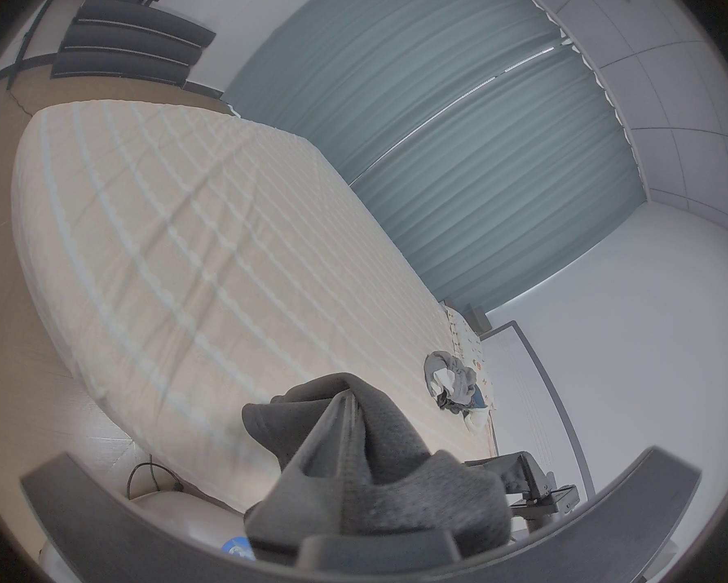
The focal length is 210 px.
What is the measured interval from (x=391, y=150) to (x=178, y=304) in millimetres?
1708

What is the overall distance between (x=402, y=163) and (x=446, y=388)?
1554 mm

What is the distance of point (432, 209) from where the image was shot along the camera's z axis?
1595 mm

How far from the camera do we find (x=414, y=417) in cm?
52.4

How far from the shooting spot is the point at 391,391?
0.51 m

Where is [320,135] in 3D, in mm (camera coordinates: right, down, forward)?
(-351, -1276, 1468)

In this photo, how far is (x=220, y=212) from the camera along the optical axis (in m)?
0.35

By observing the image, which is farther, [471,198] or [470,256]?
[470,256]

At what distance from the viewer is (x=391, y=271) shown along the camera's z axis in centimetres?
103.8

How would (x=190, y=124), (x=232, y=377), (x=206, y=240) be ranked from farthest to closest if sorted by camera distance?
1. (x=190, y=124)
2. (x=206, y=240)
3. (x=232, y=377)

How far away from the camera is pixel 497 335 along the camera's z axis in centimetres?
156.9

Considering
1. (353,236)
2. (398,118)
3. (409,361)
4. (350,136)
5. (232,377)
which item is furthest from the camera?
(350,136)

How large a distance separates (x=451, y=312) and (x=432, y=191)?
96.1 cm

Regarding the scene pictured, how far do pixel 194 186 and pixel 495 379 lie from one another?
5.860 ft

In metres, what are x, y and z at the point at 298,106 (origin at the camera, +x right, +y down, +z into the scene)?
(-0.542, -1.546, 1.366)

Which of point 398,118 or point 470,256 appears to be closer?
point 398,118

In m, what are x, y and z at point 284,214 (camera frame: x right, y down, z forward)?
(-0.214, -0.206, 0.528)

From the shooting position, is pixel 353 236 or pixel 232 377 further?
pixel 353 236

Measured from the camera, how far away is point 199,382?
0.661 ft

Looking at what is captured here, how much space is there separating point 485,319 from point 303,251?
187.7cm

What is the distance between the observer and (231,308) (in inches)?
11.36

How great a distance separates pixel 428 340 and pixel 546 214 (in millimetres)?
1584

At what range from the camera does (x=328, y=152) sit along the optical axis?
60.08 inches
